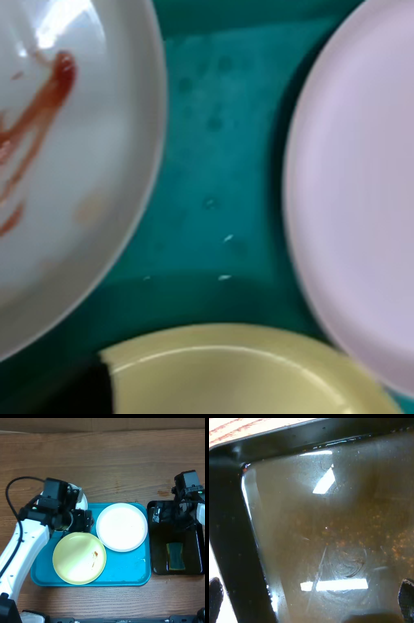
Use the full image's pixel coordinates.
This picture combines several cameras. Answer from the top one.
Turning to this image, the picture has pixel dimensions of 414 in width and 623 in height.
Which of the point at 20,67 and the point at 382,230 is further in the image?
the point at 382,230

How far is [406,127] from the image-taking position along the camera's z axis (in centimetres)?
21.4

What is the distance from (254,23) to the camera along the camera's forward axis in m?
0.204

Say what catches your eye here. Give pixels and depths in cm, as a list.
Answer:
- yellow plate (248, 411): 20.2 cm

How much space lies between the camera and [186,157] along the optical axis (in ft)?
0.669

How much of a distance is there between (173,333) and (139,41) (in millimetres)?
99

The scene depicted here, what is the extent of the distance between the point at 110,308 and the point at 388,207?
0.117 metres

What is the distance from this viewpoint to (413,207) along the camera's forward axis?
0.711ft

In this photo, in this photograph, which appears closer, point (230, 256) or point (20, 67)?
point (20, 67)

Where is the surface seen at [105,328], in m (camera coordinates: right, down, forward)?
(-0.036, 0.044, 0.204)

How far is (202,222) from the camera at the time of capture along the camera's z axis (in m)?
0.206

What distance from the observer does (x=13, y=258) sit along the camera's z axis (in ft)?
0.632

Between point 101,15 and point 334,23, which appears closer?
point 101,15

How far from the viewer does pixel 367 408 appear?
20.4 cm

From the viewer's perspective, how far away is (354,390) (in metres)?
0.203

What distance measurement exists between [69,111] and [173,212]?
0.051 m

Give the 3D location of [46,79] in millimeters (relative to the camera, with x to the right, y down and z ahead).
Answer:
(-52, -42, 185)

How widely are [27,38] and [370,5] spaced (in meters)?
0.124
